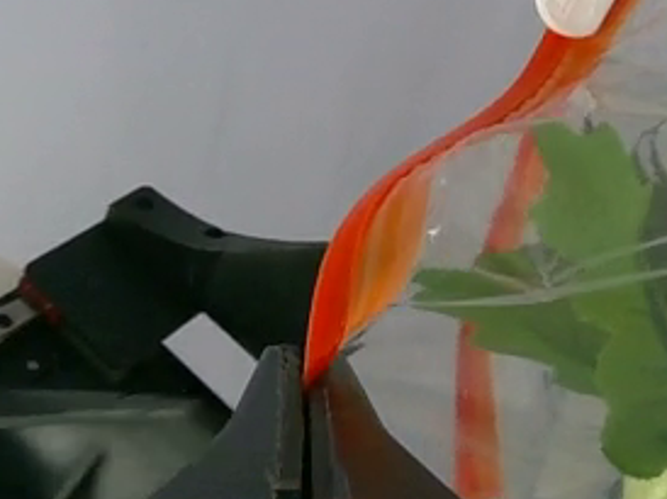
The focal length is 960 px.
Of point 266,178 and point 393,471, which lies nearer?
point 393,471

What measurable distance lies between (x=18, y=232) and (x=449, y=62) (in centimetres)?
33.6

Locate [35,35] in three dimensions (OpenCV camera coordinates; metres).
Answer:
(-0.199, -0.143, 0.631)

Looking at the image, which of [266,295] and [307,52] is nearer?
[266,295]

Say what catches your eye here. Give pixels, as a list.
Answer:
- zipper (444,161)

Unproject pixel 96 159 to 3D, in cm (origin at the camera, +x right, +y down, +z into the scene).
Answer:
(-16.9, -6.4, 67.5)

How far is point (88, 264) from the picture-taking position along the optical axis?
0.334m

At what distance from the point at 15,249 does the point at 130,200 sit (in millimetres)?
391

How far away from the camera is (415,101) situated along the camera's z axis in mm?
665

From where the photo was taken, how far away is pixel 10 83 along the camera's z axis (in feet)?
2.118

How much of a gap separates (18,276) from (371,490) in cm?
26.5

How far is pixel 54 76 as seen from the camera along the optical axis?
645mm

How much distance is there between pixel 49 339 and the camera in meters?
0.320

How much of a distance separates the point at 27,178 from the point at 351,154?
233mm

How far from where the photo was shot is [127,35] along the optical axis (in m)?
0.633

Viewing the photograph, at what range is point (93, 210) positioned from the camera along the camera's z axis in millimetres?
695

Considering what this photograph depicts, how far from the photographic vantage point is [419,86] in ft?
2.168
